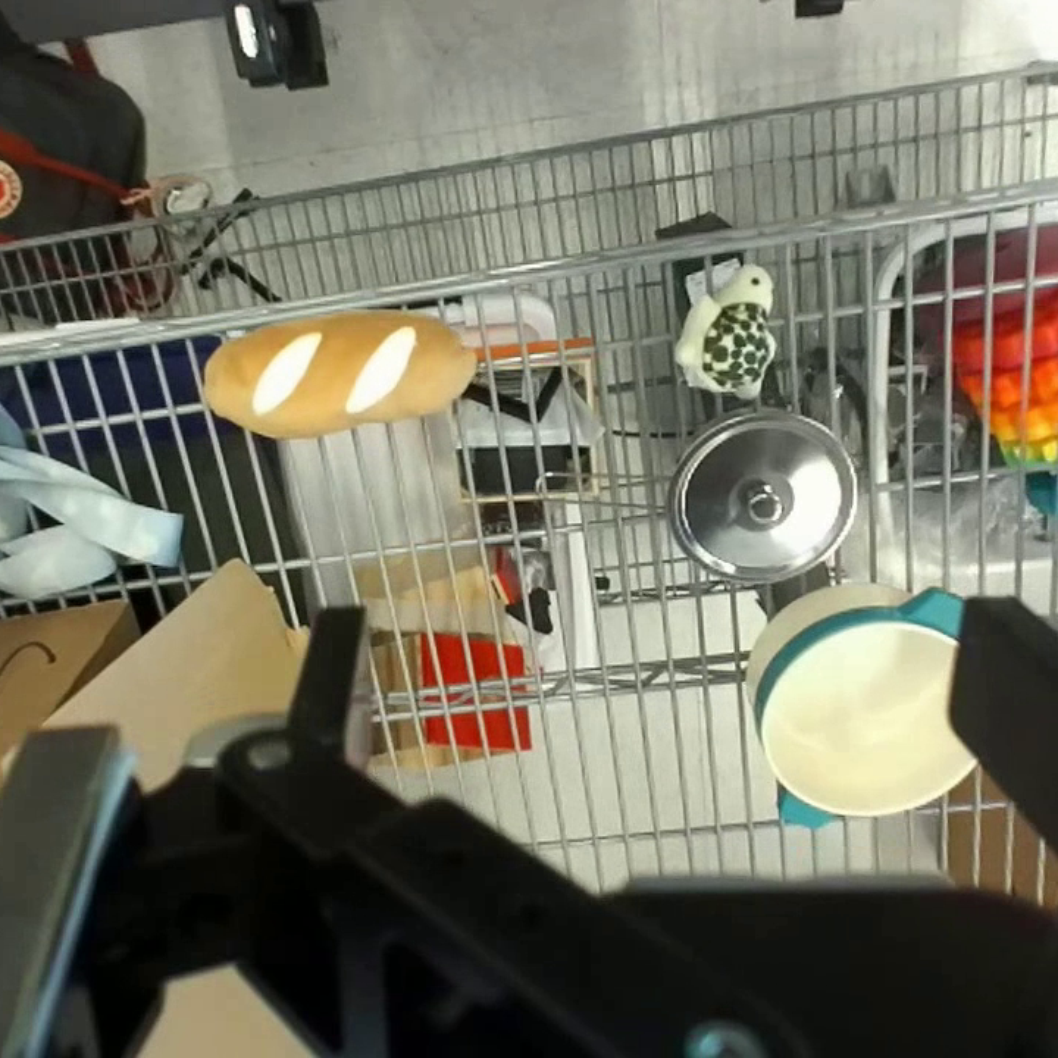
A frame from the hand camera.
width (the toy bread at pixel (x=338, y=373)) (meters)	0.06
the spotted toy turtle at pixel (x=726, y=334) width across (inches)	2
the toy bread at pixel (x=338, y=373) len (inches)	6
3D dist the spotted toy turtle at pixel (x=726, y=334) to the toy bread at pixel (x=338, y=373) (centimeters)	20
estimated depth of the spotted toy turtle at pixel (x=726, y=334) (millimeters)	553
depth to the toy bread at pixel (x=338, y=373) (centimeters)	54
